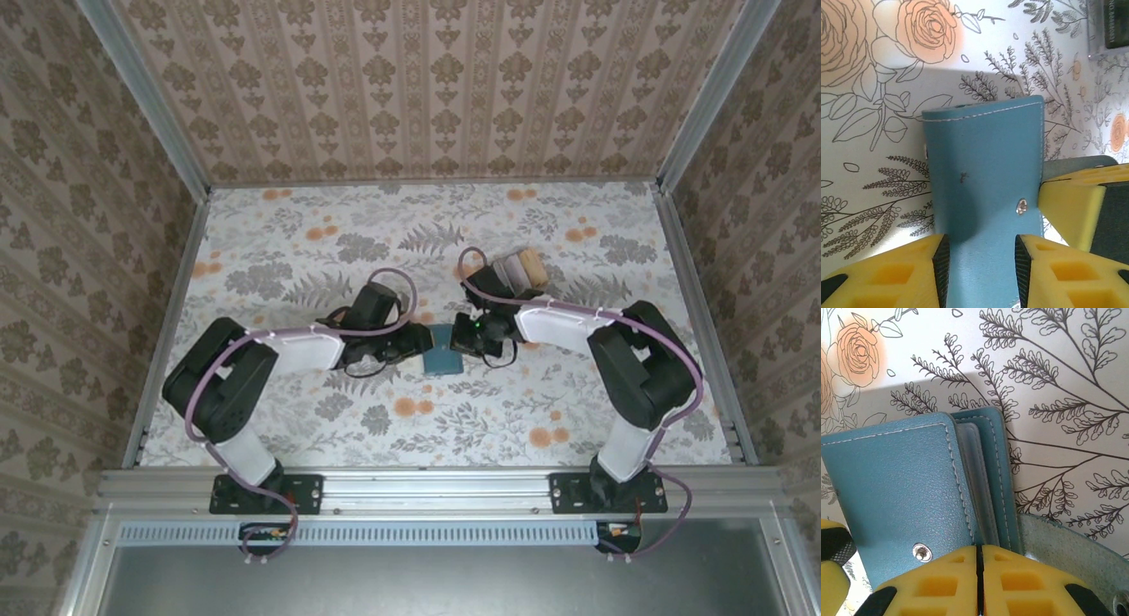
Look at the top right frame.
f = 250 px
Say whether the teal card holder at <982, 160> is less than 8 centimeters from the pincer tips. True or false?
true
